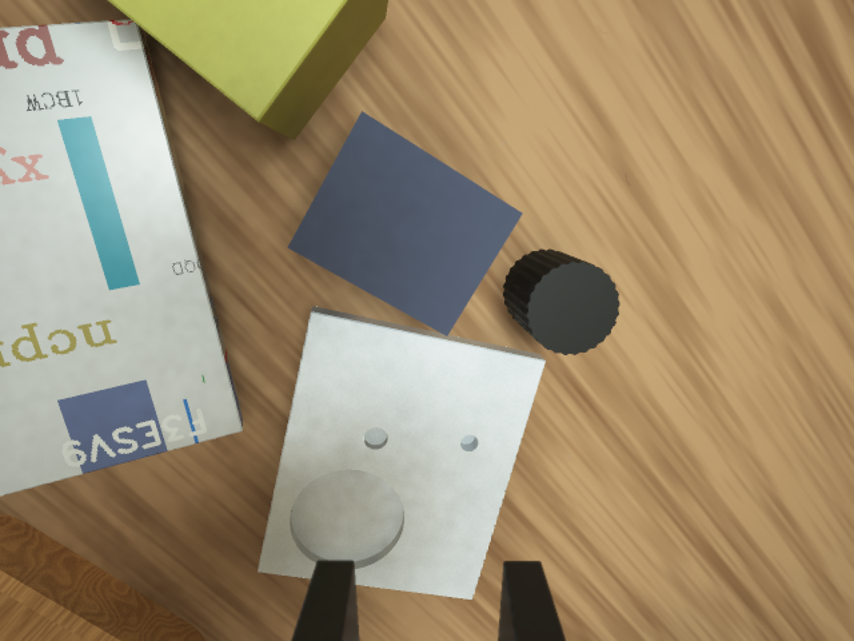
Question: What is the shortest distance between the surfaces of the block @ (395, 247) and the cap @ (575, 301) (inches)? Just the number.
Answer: 0.7

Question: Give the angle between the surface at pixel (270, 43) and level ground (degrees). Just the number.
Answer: 0

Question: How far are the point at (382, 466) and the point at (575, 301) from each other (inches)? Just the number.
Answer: 3.7

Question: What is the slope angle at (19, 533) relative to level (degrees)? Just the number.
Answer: 90

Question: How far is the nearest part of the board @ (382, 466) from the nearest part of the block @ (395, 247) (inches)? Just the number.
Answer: 0.3

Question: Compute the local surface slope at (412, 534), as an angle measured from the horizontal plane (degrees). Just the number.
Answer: 0

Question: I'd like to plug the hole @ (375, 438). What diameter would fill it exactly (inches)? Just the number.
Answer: 0.3

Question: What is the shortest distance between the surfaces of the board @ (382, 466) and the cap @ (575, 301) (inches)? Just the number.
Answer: 0.3

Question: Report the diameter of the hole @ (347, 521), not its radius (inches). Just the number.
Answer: 1.7

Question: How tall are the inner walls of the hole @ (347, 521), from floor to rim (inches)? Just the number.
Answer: 0.2

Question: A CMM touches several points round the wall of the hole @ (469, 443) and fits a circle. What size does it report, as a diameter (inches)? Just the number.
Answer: 0.3

